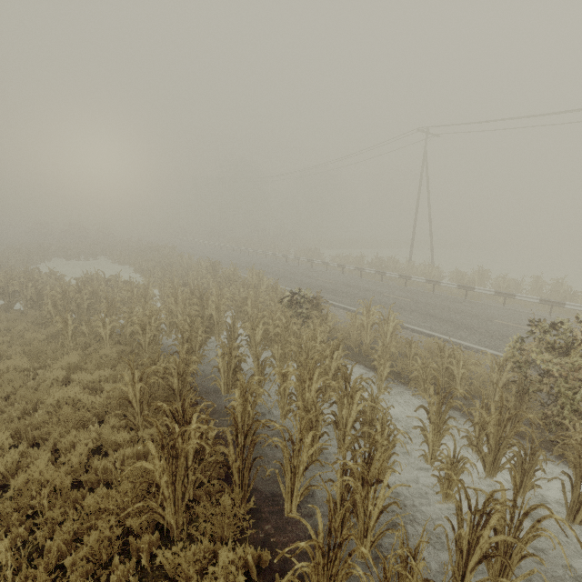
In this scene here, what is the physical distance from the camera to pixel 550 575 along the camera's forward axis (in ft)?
13.7

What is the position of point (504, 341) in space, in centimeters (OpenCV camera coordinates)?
(812, 192, 1108)

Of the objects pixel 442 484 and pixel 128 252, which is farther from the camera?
pixel 128 252

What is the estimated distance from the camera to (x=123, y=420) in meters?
6.10

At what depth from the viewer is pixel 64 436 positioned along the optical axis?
20.1ft

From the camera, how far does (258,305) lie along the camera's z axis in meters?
11.0

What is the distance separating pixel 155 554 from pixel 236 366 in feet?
13.9

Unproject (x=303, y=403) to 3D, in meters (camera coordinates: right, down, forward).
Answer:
(0.24, 2.24, 5.80)

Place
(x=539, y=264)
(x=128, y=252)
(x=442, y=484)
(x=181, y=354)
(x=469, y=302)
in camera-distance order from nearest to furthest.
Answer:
1. (x=442, y=484)
2. (x=181, y=354)
3. (x=469, y=302)
4. (x=128, y=252)
5. (x=539, y=264)

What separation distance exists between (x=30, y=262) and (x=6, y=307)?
1721cm

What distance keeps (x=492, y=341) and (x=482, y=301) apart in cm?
783

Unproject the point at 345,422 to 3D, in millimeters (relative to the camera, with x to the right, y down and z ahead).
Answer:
(1101, 2674, 5922)

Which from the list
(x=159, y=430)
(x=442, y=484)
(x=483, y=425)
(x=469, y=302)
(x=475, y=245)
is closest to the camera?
(x=159, y=430)

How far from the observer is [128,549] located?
4238 millimetres

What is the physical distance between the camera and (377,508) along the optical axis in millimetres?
4000

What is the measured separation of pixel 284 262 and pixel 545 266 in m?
34.8

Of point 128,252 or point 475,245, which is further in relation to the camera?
point 475,245

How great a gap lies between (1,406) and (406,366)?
1071 cm

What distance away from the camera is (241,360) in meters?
8.15

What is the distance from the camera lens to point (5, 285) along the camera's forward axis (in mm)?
14227

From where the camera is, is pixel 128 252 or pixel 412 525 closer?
pixel 412 525
